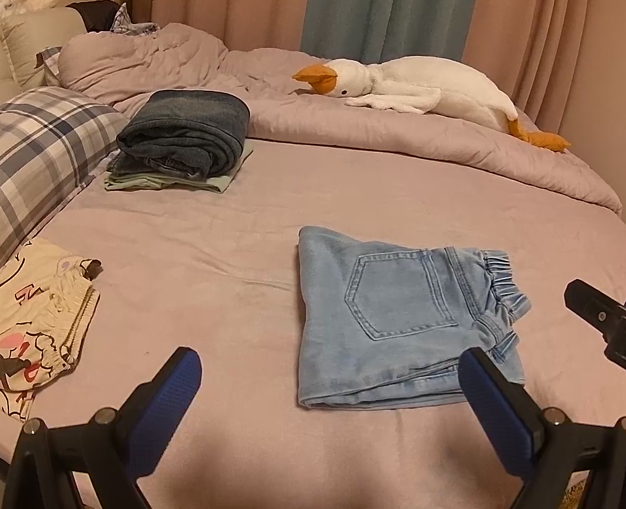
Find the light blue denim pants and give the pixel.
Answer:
[398,321]

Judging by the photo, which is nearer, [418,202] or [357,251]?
[357,251]

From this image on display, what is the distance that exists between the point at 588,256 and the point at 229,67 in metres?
1.242

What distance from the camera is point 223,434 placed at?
211 mm

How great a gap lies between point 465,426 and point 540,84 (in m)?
1.777

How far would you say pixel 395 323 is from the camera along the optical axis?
0.290m

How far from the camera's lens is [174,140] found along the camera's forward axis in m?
0.428

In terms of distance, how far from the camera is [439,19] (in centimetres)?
103.4

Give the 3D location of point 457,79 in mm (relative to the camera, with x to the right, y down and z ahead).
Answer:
(414, -518, 732)

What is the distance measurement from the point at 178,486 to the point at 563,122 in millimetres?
2117

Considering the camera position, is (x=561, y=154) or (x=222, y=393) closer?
(x=222, y=393)

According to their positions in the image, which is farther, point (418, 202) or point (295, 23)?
point (295, 23)

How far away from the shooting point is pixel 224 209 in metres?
0.444

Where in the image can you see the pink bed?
(211, 246)

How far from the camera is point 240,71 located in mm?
944

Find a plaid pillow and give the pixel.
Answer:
(29, 155)

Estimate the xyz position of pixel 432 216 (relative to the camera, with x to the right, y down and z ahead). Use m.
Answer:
(0.199, -0.064, 0.486)

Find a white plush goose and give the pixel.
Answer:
[413,89]

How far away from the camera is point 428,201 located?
523 mm

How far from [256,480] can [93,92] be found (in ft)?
2.765

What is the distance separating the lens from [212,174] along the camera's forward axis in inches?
19.02
